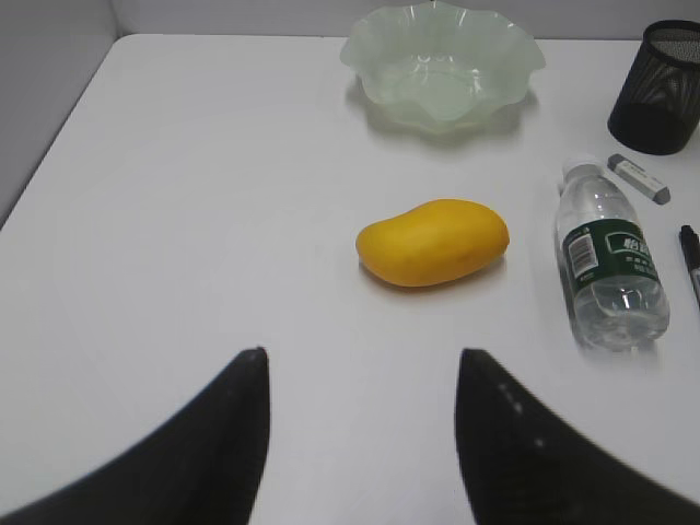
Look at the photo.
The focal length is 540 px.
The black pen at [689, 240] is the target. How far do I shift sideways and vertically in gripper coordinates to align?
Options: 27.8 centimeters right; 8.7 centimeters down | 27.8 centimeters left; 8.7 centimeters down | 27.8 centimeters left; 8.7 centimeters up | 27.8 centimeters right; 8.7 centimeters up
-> 27.8 centimeters right; 8.7 centimeters down
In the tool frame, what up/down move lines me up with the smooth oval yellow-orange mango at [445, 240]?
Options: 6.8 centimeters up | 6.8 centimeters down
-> 6.8 centimeters down
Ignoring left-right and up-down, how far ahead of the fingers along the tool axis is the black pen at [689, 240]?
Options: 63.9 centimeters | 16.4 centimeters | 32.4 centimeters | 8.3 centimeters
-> 32.4 centimeters
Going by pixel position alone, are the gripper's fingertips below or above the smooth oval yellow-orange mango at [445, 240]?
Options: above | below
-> below
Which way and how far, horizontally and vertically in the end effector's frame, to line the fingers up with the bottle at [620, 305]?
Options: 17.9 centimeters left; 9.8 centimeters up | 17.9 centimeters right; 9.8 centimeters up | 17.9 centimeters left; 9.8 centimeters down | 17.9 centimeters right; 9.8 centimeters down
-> 17.9 centimeters right; 9.8 centimeters down
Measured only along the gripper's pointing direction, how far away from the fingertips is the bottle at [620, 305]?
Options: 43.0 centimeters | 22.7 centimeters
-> 22.7 centimeters
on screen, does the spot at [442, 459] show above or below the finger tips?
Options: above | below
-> below
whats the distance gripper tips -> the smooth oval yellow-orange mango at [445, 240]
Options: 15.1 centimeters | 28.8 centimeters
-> 28.8 centimeters
